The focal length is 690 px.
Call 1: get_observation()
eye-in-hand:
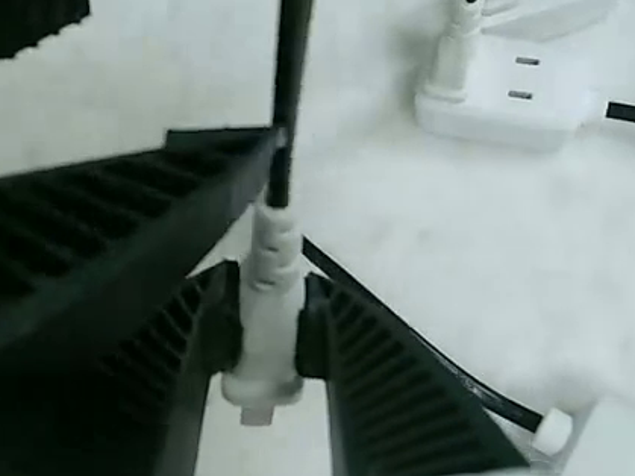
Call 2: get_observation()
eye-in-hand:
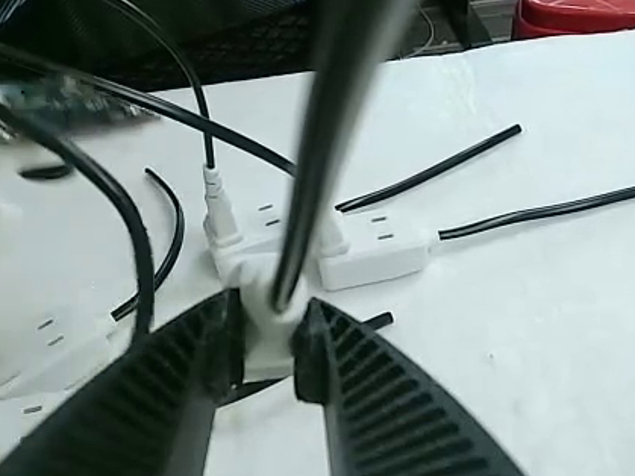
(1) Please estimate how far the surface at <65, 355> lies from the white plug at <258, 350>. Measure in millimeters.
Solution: 191 millimetres
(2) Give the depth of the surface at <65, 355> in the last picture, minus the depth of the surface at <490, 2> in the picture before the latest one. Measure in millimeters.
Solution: 54 millimetres
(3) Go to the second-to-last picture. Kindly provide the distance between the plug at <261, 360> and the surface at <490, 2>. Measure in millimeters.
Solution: 170 millimetres
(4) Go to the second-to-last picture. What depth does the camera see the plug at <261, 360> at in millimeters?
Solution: 129 millimetres
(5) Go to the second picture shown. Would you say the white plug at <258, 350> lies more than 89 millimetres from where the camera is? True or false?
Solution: True
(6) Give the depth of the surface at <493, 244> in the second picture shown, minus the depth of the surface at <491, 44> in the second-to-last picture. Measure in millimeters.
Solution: 83 millimetres
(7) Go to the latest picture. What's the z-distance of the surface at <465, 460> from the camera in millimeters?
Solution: 91 millimetres
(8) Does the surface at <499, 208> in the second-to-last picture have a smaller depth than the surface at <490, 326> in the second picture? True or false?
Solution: True
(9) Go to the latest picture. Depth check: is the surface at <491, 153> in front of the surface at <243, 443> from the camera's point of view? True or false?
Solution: False
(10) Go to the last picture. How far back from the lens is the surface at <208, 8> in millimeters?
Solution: 651 millimetres
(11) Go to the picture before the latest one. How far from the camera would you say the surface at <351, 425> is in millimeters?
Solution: 98 millimetres
